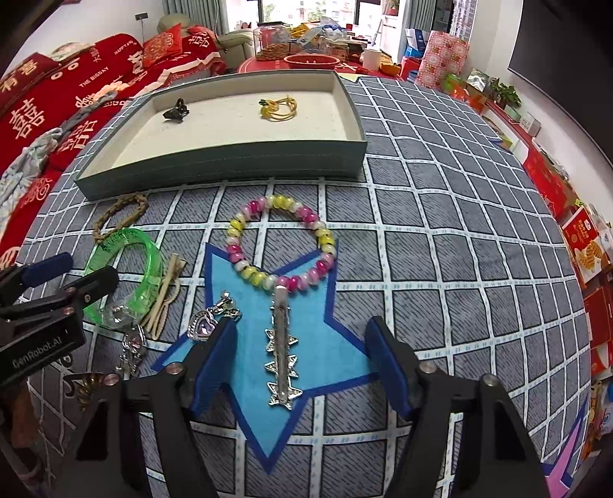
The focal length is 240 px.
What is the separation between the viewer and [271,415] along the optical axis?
0.10 meters

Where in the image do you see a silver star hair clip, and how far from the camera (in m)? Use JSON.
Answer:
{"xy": [282, 353], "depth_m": 0.112}

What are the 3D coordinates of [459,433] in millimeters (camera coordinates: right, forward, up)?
(95, 88, -102)

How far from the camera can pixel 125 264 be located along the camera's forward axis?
14.3 cm

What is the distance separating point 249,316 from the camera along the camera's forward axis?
0.13m

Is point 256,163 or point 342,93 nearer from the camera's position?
point 256,163

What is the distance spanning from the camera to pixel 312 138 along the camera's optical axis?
0.21 meters

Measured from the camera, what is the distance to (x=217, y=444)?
91 mm

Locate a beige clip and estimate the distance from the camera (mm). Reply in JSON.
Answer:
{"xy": [167, 297], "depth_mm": 132}

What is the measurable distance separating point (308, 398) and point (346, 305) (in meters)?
0.06

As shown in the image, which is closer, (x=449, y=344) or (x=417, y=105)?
(x=449, y=344)

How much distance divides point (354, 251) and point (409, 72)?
2841 millimetres

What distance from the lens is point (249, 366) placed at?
0.11 metres

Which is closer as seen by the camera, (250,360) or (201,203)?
(250,360)

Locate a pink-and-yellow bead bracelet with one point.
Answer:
(284,243)

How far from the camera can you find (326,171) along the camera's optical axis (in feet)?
0.57

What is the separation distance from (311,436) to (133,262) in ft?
0.54

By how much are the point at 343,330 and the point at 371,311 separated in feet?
0.06

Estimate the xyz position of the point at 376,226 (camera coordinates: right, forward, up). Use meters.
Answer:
(0.052, 0.155, 0.024)

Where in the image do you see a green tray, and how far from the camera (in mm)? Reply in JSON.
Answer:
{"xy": [230, 161], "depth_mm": 162}

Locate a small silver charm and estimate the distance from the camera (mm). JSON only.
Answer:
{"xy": [132, 351], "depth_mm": 110}

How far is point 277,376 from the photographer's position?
10.7 cm

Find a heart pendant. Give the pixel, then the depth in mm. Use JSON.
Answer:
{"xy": [203, 328], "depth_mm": 120}
